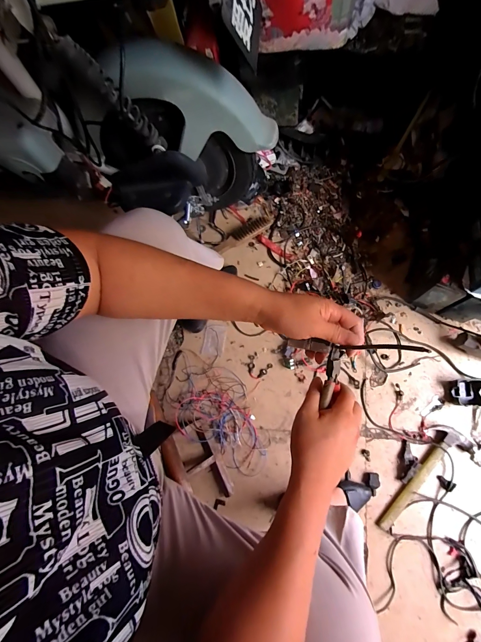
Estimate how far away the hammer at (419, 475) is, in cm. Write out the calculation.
Edge pixels: (450, 432), (381, 530)
Physical span across the line of sight ≈ 31.2 cm
Span in pixels = √((450 − 381)² + (530 − 432)²) = 120 px
Focal length ≈ 280 px
Depth = focal length × physical span / span in pixels = 280 × 31.2 / 120 = 72.8 cm
